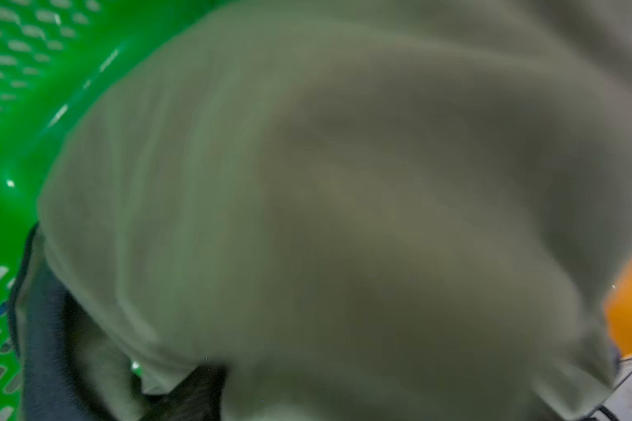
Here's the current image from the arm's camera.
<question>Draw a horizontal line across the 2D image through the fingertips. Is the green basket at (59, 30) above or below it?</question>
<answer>above</answer>
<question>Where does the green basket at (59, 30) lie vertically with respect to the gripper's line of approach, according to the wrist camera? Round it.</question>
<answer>up 0.10 meters</answer>
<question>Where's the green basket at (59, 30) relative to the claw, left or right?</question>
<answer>left</answer>
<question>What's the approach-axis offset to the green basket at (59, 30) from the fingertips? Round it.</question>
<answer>0.06 meters</answer>
